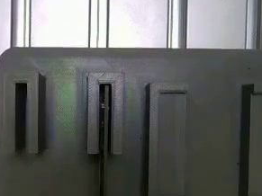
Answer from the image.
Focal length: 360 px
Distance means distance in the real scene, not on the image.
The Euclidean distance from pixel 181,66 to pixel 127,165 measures 0.05 m.
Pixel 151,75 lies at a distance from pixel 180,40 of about 0.03 m.
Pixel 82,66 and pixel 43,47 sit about 0.02 m from each other.
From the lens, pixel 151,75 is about 0.18 m away.
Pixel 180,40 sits 0.19 m from the camera.
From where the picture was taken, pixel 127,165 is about 0.17 m away.
